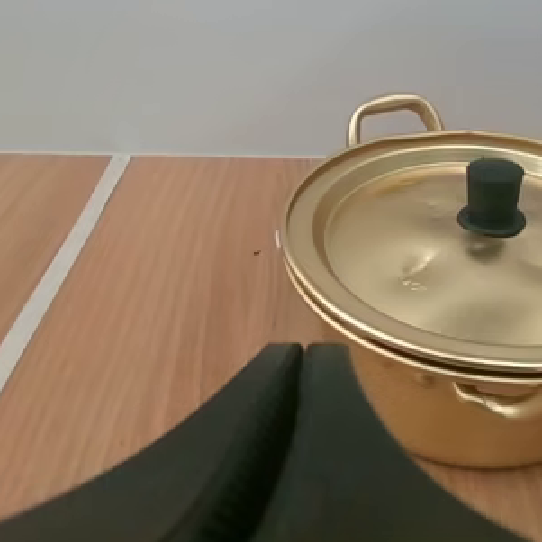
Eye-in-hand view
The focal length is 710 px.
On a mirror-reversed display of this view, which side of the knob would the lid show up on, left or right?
Right
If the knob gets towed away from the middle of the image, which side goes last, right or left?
Left
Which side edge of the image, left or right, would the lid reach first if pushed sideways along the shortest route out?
Right
